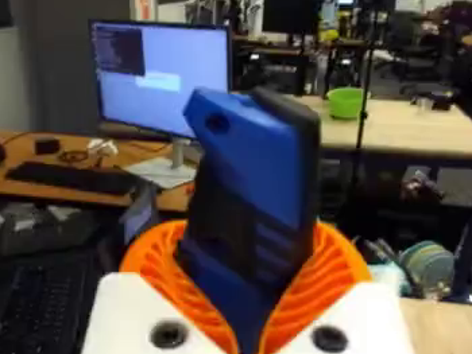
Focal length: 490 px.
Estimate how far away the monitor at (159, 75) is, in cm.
154.9
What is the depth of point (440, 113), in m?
2.644
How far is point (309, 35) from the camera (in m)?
4.843
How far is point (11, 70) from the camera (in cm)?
294.5
